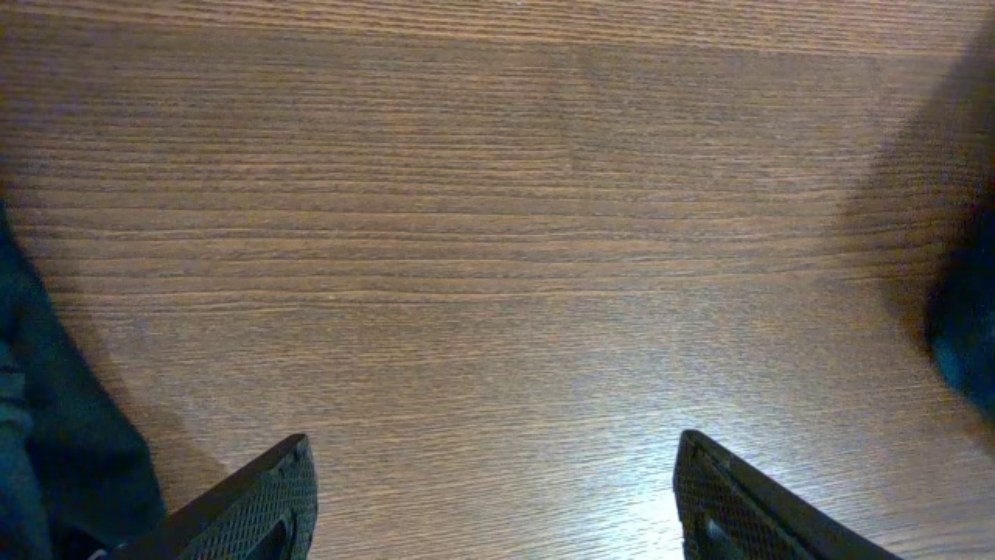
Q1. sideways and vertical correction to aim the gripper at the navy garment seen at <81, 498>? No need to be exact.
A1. 14 cm to the left / 7 cm down

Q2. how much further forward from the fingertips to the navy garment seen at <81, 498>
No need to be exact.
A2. about 5 cm

